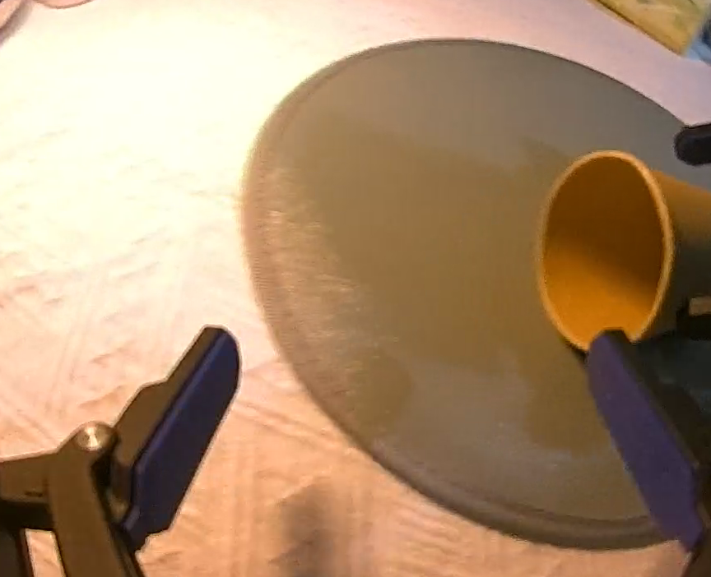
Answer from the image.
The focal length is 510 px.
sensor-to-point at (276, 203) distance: 7.9 inches.
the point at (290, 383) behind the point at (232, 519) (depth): 1.1 inches.
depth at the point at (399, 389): 6.4 inches.
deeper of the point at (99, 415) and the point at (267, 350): The point at (267, 350).
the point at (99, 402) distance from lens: 5.6 inches.
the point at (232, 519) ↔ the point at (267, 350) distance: 2.3 inches.
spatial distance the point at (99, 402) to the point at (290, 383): 2.5 inches.
